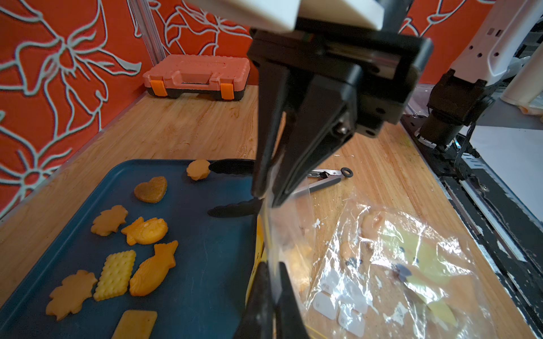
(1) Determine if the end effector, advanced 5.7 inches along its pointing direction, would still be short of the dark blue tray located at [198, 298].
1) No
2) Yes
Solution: 1
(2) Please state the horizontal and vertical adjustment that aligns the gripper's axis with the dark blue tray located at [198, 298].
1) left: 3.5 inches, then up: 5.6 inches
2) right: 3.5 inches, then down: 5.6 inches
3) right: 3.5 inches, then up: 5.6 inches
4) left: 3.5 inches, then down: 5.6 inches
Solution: 4
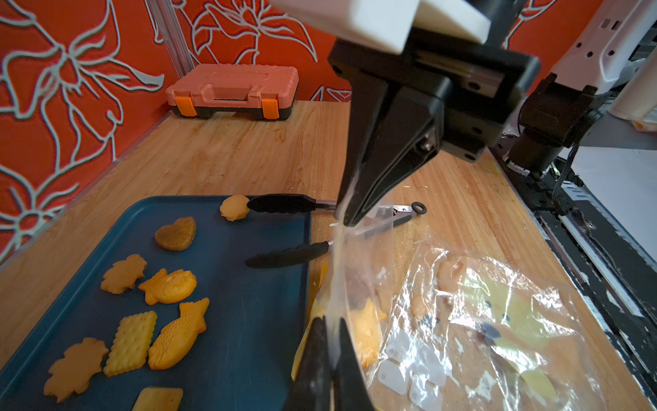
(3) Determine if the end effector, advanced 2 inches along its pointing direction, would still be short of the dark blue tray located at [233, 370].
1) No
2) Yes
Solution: 2
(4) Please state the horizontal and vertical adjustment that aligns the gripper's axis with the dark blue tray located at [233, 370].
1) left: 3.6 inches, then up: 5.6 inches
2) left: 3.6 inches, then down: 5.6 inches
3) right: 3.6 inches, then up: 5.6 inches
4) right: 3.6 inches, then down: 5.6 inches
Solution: 2
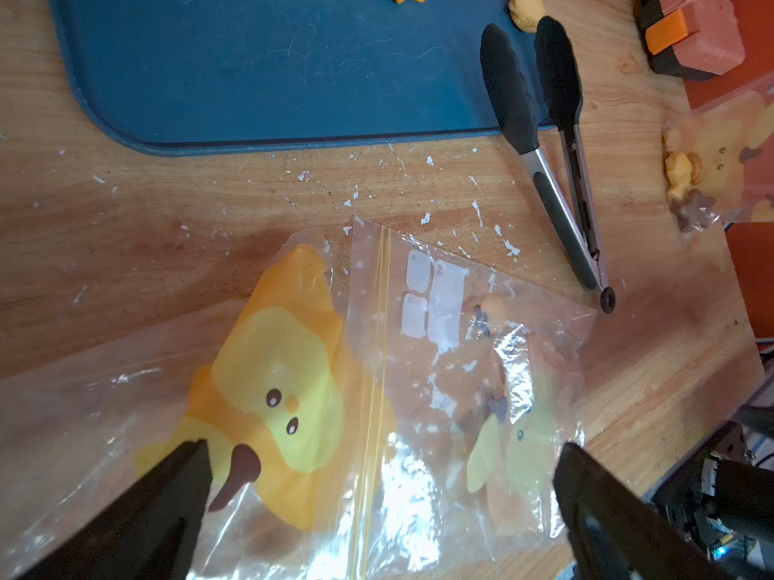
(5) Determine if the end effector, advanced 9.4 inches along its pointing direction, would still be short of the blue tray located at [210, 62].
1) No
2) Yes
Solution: 1
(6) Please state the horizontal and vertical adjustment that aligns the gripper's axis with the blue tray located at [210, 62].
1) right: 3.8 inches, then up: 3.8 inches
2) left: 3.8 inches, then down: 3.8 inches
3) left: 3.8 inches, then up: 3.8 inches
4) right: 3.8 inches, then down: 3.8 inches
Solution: 3
